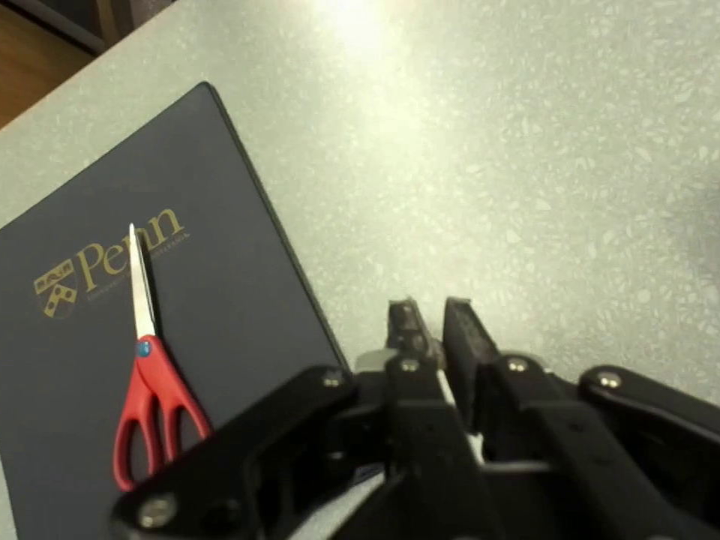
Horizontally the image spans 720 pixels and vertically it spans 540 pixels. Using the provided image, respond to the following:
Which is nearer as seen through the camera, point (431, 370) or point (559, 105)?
point (431, 370)

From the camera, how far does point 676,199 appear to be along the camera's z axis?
0.847 feet

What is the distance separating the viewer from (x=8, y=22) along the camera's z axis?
1220 mm

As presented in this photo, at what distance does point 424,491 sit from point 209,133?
33.8cm

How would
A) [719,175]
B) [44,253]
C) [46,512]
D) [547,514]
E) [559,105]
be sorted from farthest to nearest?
[44,253] > [46,512] > [559,105] > [719,175] > [547,514]

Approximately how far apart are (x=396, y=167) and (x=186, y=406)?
18.8cm

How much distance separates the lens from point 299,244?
0.337 m

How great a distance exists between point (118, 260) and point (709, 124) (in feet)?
1.152

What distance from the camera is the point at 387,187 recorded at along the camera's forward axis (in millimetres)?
318

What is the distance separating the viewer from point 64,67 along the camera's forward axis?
1330 mm

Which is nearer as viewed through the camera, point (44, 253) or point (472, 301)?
point (472, 301)

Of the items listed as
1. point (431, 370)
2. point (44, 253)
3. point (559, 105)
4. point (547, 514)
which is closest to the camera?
point (547, 514)

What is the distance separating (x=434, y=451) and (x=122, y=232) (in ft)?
1.133

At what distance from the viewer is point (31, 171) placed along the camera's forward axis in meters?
0.458

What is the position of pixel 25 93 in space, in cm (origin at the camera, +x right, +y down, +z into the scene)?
(-75.5, -39.9, 120.3)

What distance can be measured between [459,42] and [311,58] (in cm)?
9.6

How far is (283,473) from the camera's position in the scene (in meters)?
0.100

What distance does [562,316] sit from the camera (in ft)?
0.884

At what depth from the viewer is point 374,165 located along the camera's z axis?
1.063 ft

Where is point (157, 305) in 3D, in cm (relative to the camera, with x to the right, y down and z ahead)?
(-13.5, 2.4, 35.7)

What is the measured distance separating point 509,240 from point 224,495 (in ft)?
0.746

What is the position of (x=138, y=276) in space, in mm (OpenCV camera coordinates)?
(-148, 4, 359)

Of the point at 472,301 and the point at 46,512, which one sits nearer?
the point at 472,301
